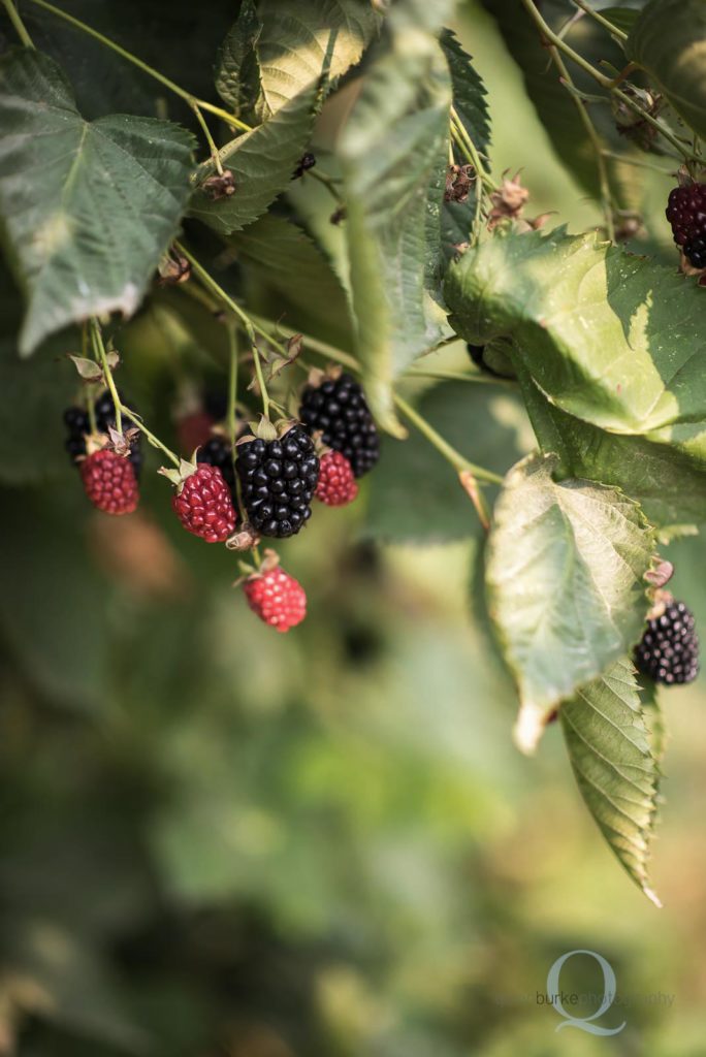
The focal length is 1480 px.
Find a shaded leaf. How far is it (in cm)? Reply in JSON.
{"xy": [397, 211], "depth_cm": 31.5}
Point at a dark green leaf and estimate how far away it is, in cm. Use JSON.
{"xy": [563, 584], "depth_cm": 34.6}
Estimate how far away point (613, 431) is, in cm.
35.6
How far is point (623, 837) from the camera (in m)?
0.38
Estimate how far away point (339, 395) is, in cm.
41.4
